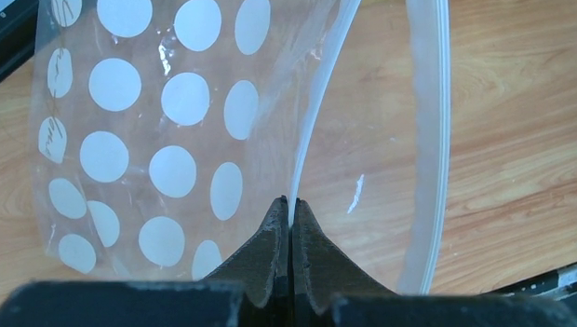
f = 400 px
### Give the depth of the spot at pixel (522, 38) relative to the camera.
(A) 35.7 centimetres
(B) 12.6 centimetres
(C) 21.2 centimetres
A

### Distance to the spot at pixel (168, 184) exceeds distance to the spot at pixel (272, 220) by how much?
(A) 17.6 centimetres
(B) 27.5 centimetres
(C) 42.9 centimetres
A

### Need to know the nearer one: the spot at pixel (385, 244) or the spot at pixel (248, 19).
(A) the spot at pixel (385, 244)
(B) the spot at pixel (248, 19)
B

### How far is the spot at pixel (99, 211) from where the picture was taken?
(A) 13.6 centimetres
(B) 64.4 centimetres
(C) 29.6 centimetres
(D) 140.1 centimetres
C

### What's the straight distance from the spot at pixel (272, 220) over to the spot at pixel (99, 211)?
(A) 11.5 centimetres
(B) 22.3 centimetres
B

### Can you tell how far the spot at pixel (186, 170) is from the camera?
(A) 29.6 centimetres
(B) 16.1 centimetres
A

